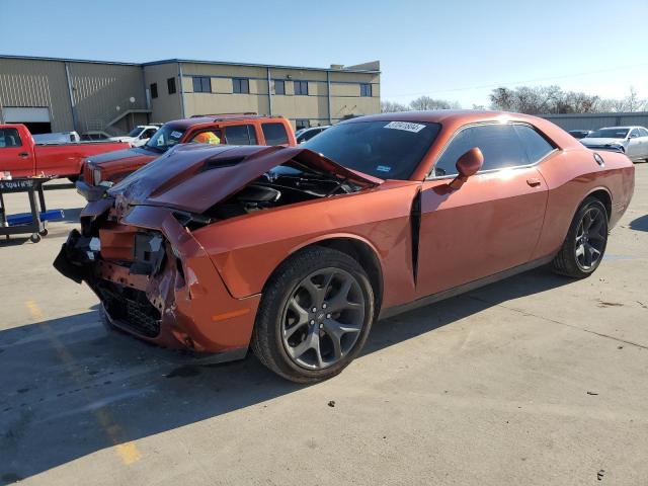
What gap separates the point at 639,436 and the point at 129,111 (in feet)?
145

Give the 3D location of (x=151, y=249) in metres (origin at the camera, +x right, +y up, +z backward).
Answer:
(-1.01, -0.04, -3.04)

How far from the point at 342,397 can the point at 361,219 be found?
42.0 inches

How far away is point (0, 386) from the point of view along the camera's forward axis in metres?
3.24

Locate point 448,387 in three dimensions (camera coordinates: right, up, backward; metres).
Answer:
(0.75, -0.87, -3.12)

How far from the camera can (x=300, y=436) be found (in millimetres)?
2658

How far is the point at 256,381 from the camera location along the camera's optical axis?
10.7 ft

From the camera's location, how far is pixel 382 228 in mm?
3271

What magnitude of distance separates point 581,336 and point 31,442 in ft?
11.8

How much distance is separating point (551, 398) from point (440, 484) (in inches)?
41.9

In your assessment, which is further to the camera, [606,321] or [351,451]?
[606,321]

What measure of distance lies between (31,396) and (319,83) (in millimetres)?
47598

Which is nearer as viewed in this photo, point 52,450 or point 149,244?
point 52,450

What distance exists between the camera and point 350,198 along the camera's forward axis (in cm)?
322

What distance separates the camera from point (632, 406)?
2877 mm

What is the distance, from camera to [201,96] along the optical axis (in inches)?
1626

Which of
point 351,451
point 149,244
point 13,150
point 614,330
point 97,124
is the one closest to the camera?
point 351,451

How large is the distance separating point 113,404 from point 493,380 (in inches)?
89.2

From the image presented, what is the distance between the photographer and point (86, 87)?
40219mm

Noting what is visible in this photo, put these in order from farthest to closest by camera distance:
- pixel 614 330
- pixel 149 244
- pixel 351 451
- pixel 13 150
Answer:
pixel 13 150
pixel 614 330
pixel 149 244
pixel 351 451

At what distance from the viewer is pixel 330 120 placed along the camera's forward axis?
48.8m

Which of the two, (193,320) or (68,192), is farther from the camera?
(68,192)

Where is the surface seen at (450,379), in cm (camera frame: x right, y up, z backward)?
(78, -84, -322)
